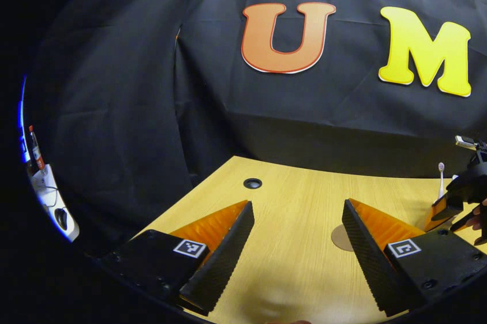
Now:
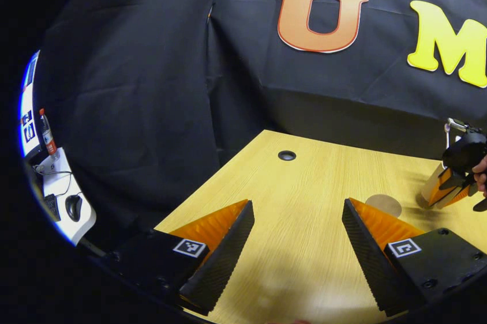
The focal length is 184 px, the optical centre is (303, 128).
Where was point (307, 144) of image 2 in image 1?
[275, 172]
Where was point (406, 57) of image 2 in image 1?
[377, 71]
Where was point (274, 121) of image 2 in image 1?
[243, 147]
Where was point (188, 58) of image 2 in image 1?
[157, 83]
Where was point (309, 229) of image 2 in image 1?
[264, 263]
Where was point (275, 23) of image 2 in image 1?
[239, 44]
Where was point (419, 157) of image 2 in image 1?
[400, 178]
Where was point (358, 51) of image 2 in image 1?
[324, 68]
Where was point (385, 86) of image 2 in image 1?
[356, 106]
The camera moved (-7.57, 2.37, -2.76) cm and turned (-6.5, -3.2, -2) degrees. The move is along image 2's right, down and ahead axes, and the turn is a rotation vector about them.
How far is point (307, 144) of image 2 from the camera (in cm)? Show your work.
Same point in image 1: (275, 172)
Lens distortion: too large to triangulate
Estimated depth ~ 62.7 cm
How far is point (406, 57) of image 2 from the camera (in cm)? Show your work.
Same point in image 1: (377, 71)
Lens distortion: too large to triangulate
Estimated depth ~ 49.9 cm
